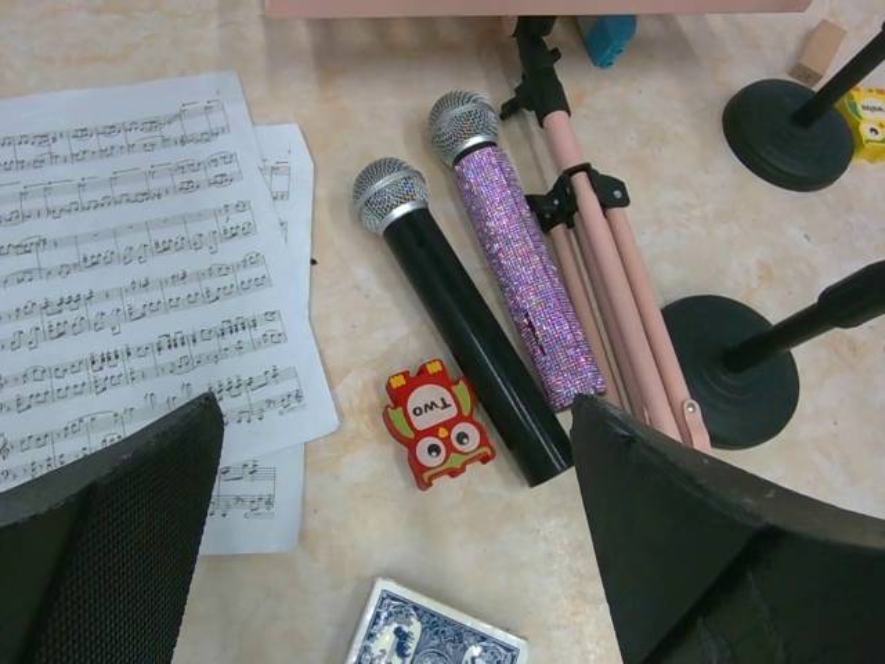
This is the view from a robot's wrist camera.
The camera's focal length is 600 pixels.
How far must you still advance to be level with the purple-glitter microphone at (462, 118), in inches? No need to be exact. The purple-glitter microphone at (462, 118) is 12 in ahead.
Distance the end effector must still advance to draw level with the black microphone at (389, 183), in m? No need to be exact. That'd be 0.24 m.
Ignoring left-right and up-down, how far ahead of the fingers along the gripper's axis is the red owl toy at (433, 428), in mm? Something like 105 mm.
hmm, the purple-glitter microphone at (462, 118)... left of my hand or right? I'd say right.
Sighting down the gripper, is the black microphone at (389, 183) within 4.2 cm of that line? no
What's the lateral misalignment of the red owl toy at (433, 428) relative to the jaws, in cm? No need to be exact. From here, 2 cm to the right.
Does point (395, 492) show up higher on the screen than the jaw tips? No.
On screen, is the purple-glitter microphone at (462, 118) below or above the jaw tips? The purple-glitter microphone at (462, 118) appears above the jaw tips in the photo.
